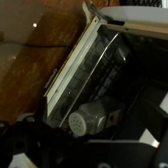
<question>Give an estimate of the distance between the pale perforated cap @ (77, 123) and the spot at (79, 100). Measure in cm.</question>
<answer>The distance is about 9.6 centimeters.</answer>
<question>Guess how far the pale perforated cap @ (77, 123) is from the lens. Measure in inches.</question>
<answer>11.1 inches or so.</answer>
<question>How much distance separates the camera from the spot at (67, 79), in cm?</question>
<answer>Close to 30.8 centimeters.</answer>
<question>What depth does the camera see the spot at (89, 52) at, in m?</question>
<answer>0.340 meters or so.</answer>
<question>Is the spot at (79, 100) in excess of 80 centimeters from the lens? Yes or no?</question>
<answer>no</answer>
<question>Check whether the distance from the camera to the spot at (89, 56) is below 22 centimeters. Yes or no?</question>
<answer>no</answer>
